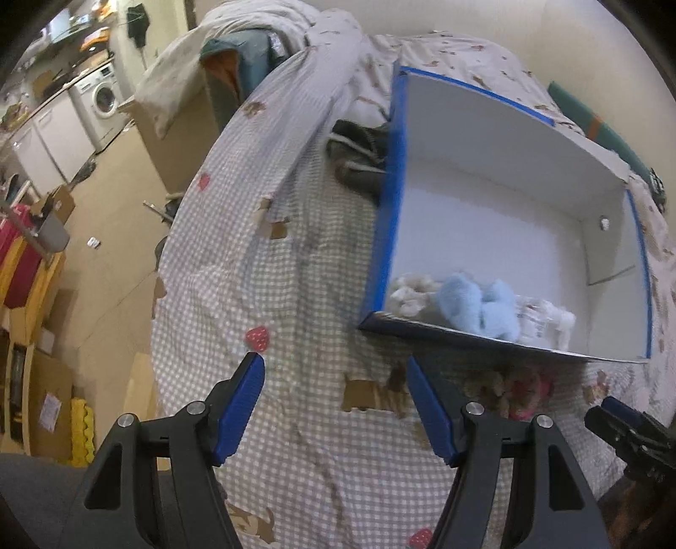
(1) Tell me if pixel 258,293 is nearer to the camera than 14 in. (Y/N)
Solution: Y
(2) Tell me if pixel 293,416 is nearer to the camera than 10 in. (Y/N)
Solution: Y
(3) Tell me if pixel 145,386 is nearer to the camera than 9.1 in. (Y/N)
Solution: N
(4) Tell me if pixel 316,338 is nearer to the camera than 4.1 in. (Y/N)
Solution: N
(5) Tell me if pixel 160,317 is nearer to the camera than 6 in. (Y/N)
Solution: N
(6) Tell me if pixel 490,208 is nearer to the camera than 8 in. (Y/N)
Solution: N
